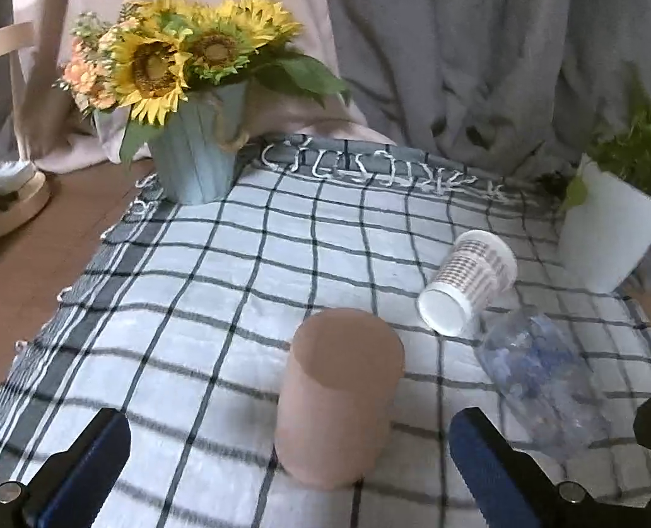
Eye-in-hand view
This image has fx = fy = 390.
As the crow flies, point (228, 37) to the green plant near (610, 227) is 47.7 cm.
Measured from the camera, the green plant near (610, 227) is 38.0 cm away.
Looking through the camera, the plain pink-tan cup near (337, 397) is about 17.3 cm away.
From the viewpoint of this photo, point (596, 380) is 31.3 cm away.
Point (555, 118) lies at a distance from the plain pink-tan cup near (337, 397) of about 60.1 cm.
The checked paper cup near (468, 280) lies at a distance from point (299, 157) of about 34.8 cm.
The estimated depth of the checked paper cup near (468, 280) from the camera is 32.8 cm.
